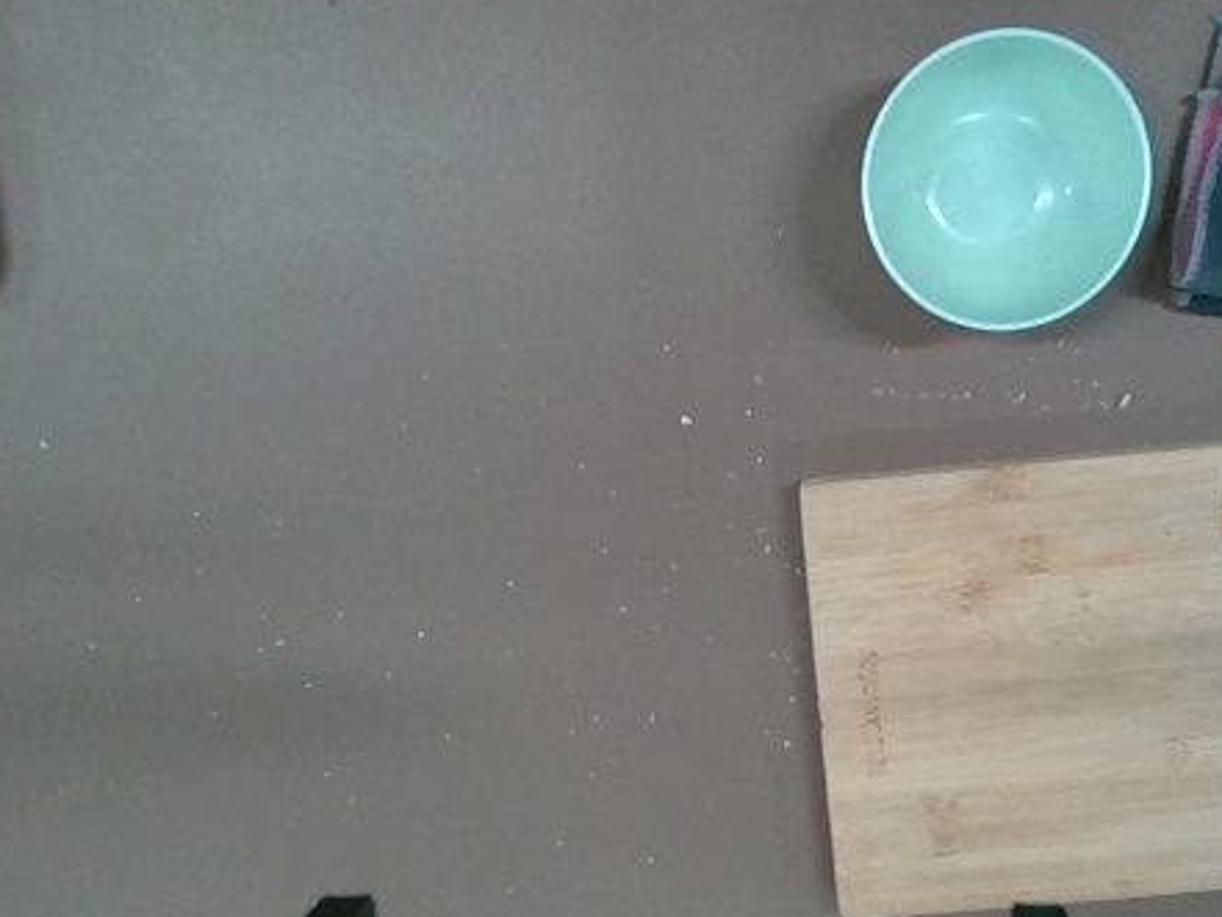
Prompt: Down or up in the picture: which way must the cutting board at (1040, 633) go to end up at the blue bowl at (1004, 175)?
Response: up

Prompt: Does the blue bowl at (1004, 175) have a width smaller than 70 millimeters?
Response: Nope.

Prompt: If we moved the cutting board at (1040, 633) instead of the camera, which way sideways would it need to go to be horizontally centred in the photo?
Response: left

